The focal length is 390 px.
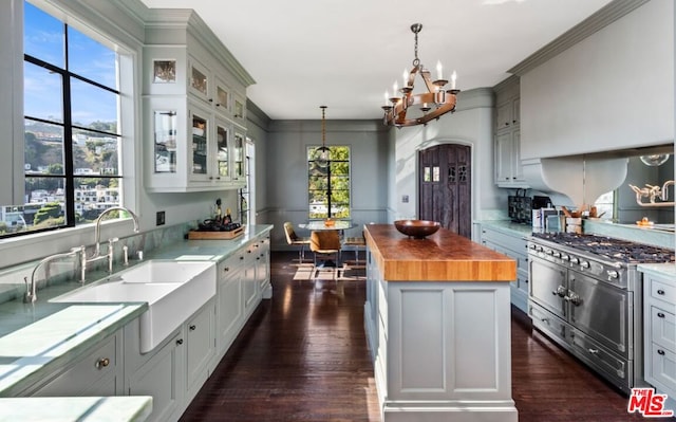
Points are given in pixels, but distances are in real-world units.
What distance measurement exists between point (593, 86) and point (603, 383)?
7.83 feet

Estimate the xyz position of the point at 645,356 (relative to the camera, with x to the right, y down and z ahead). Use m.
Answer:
(1.96, 0.93, 2.48)

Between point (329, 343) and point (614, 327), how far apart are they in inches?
87.8

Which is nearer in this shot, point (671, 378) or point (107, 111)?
point (671, 378)

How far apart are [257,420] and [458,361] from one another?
1.28 m

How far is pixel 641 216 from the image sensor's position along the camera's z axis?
3.34 meters

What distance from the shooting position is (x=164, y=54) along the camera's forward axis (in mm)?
3154

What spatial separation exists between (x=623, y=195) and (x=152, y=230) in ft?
13.7

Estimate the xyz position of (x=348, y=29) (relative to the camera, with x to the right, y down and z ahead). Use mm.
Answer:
(89, -1619, 3467)

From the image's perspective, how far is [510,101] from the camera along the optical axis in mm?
5102

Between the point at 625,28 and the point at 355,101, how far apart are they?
4.05 m

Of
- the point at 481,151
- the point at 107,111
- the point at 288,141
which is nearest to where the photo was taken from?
the point at 107,111

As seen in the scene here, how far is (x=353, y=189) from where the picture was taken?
858 centimetres

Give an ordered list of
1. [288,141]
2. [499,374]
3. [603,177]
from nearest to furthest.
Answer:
[499,374] < [603,177] < [288,141]

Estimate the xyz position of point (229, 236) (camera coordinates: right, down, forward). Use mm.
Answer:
(-1046, 245, 3760)

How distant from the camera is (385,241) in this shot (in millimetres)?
3006

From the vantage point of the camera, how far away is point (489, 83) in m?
5.30

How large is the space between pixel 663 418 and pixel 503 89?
4129mm

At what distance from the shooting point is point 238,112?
474 centimetres

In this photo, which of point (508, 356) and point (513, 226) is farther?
point (513, 226)

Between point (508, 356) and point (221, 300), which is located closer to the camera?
point (508, 356)

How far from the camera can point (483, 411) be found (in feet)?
7.48

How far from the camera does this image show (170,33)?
315 cm
